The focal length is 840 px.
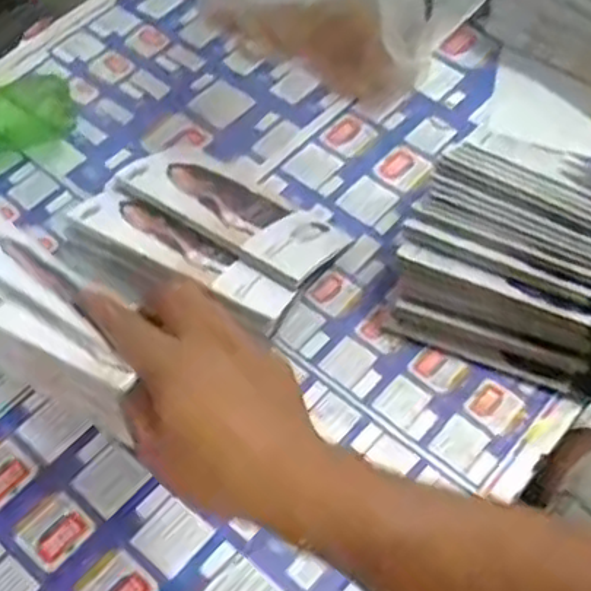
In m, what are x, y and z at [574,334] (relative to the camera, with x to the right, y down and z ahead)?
(0.194, 0.028, 0.611)

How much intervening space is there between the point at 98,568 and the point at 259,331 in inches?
7.56

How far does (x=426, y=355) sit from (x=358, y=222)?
0.132 m

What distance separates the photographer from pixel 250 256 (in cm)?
62.7

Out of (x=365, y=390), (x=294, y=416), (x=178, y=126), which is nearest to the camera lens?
(x=294, y=416)

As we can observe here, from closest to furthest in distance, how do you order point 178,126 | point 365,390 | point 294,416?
1. point 294,416
2. point 365,390
3. point 178,126

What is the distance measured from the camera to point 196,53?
81.5 cm

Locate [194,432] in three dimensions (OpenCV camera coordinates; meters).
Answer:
(-0.047, 0.064, 0.391)

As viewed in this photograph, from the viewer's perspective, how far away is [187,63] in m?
0.808

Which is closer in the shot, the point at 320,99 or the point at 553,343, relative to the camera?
the point at 553,343

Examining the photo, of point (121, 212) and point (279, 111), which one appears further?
point (279, 111)

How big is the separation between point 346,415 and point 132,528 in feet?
0.553

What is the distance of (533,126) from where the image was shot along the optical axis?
31.89 inches

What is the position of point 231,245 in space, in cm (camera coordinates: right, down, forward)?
(-4.9, -3.7, 63.5)

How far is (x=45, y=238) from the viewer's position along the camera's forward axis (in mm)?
669

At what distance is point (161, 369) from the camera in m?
0.401

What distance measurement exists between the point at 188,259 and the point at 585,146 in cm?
40.2

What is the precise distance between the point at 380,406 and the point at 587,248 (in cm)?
19.0

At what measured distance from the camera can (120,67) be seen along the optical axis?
0.801 meters

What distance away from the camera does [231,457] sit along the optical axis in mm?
389

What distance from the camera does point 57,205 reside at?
695mm

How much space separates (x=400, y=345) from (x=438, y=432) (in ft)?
0.237

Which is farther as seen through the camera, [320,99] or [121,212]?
[320,99]
